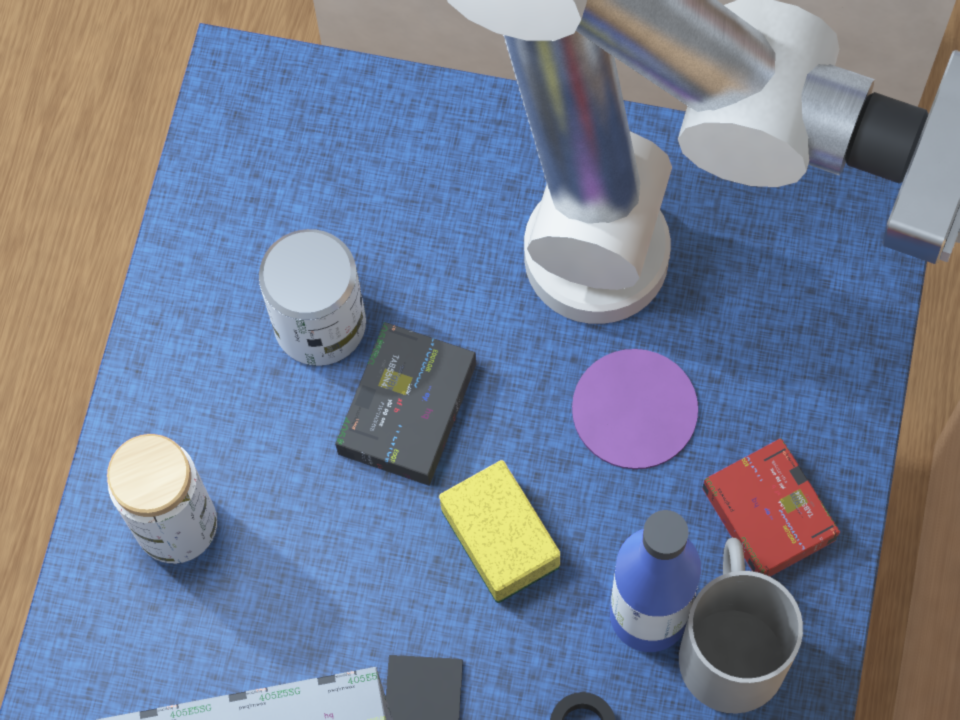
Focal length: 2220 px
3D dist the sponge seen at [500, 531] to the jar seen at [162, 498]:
0.26 m
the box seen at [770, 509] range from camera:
1.69 m
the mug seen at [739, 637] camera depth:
1.68 m
